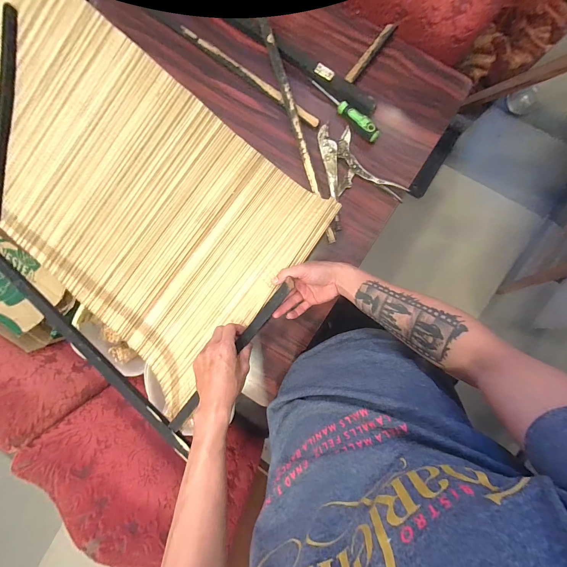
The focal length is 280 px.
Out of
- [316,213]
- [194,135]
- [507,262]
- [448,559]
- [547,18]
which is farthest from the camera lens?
[507,262]

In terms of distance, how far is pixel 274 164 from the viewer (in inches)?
23.83

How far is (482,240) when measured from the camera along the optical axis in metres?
1.249

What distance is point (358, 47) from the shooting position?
1.909 feet

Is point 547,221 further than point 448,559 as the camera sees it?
Yes

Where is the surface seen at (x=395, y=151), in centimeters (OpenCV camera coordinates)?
(23.8, -28.2, 59.4)

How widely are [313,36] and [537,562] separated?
2.629 ft

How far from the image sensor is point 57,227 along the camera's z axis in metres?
0.648

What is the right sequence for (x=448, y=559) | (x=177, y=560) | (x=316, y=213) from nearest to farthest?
(x=448, y=559) < (x=177, y=560) < (x=316, y=213)

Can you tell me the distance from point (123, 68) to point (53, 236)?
1.343ft

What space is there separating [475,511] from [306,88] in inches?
27.28

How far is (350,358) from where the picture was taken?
0.421 meters

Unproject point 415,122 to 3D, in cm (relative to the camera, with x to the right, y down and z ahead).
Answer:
(28.1, -34.3, 59.3)

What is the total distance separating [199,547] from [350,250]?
0.532m

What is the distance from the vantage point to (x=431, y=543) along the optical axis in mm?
163

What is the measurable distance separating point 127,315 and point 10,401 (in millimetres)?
301

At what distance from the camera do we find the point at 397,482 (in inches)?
8.43

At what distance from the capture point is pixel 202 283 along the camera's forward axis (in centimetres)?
61.5

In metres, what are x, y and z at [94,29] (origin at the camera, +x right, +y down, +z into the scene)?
(-0.421, -0.565, 0.621)

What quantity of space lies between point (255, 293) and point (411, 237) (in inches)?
42.88

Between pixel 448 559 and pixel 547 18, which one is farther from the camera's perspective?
pixel 547 18

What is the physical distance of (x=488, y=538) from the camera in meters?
0.150
